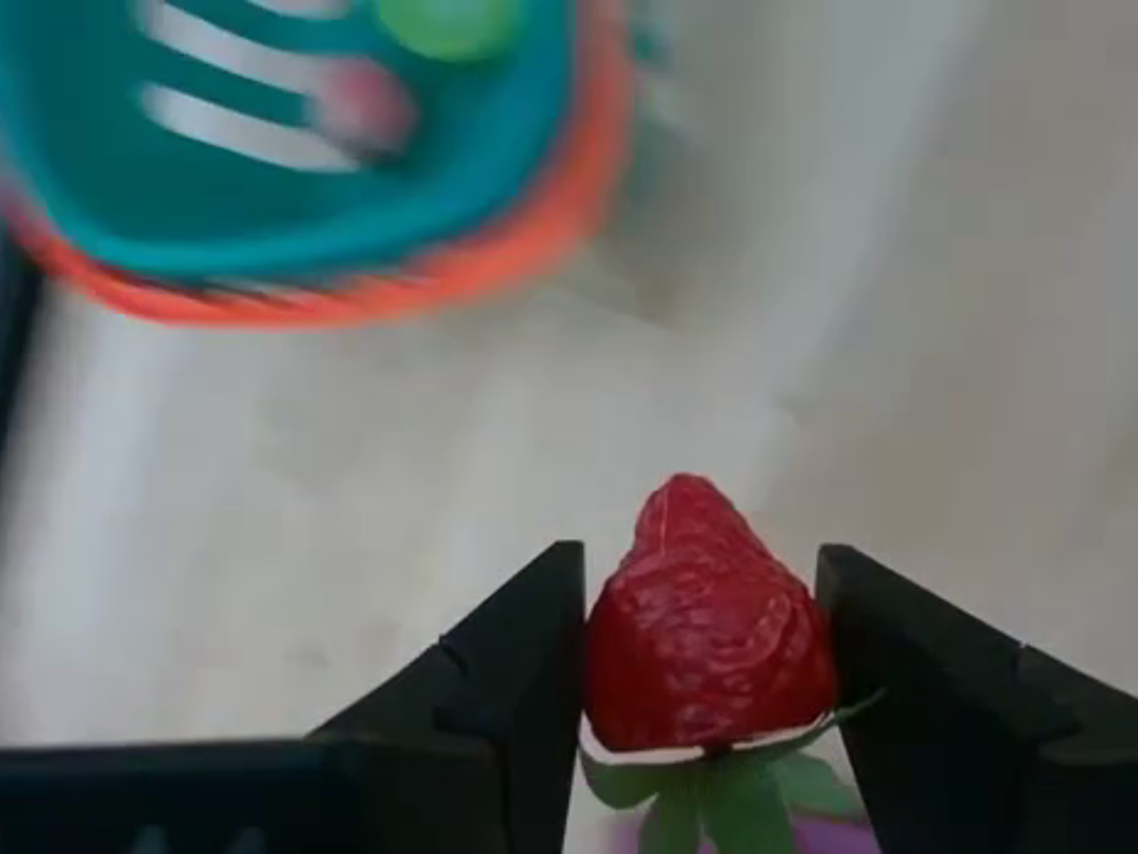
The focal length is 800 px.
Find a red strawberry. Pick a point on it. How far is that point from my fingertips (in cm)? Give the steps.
Where the fingertips would meet: pixel (715, 588), depth ≈ 11.0 cm
Red strawberry: pixel (710, 639), depth ≈ 8.7 cm
Ahead = object depth - fingertip depth = 8.7 - 11.0 = -2.3 cm
Right of the fingertips ≈ -0.3 cm
Down from the fingertips ≈ 0.2 cm
Distance = √(ahead² + right² + down²) = √((-2.3)² + (-0.3)² + 0.2²) = 2.3 cm
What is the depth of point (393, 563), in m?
0.277
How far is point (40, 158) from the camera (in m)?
0.194
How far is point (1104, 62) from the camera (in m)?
0.197
